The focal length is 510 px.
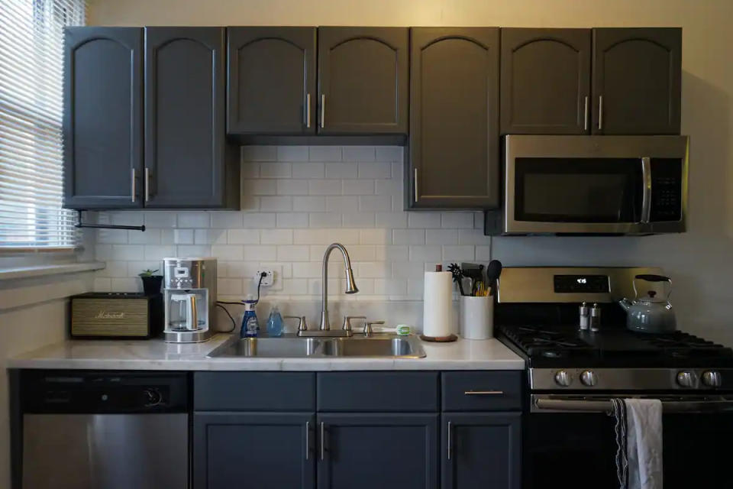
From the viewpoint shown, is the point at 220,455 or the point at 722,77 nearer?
the point at 220,455

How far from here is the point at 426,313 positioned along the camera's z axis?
94.7 inches

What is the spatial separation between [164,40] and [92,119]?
1.59 ft

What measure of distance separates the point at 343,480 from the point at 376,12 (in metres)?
2.20

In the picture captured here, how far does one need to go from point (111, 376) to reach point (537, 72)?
7.21ft

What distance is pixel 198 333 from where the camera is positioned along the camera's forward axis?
2.32m

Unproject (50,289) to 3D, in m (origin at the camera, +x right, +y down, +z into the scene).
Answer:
(-1.38, 0.20, 2.21)

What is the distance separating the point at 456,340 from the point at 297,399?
0.84 meters

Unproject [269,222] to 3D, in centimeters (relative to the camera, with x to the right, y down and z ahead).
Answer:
(-50, -11, 262)

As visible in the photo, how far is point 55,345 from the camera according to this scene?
224 cm

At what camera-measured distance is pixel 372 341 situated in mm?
2471

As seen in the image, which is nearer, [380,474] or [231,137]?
[380,474]

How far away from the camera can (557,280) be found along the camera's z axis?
2.55m

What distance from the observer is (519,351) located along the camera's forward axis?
6.89 ft

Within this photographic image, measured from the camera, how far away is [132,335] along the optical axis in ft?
7.72

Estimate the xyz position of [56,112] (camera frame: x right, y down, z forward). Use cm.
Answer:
(-144, -61, 236)

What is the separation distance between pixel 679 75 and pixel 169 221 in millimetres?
2522

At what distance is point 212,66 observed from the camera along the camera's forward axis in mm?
2273

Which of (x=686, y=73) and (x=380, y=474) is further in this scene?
(x=686, y=73)

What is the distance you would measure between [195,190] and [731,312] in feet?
9.05

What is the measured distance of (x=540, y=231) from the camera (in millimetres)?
2254
